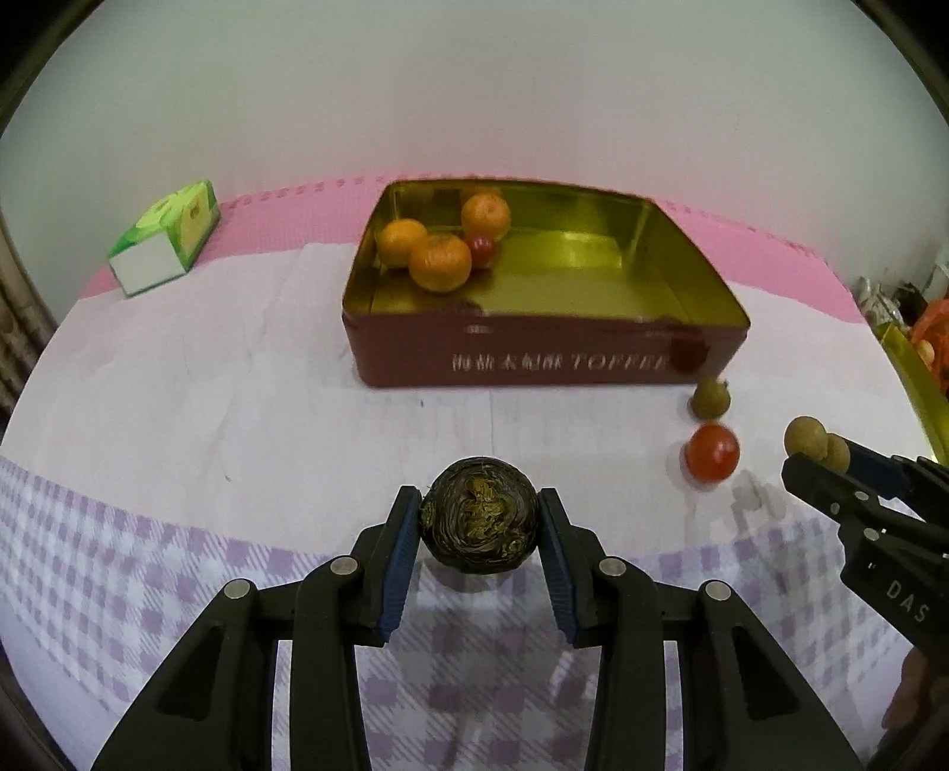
(1) Viewed upside down, would the small red fruit @ (x=482, y=247) look higher in the photo than the dark fruit @ (x=479, y=520)?
Solution: no
(2) Seen through the back of a slide of this image, which side holds the red tomato @ (x=713, y=454), right or left?
Solution: left
(3) If this photo were printed on thin paper and viewed through the back against a light, would the red tomato @ (x=713, y=454) appear to the left or right of the dark fruit @ (x=479, y=520)?
Solution: left
(4) Calling sorted(objects, key=lambda o: o.y) on pixel coordinates with y pointing down, which is last, the dark fruit @ (x=479, y=520) or the small red fruit @ (x=482, y=247)?
Solution: the dark fruit
(5) In a depth visualization where nearer surfaces are drawn brighter, which would appear darker, the red tomato @ (x=713, y=454) or the dark fruit @ (x=479, y=520)?
Solution: the red tomato
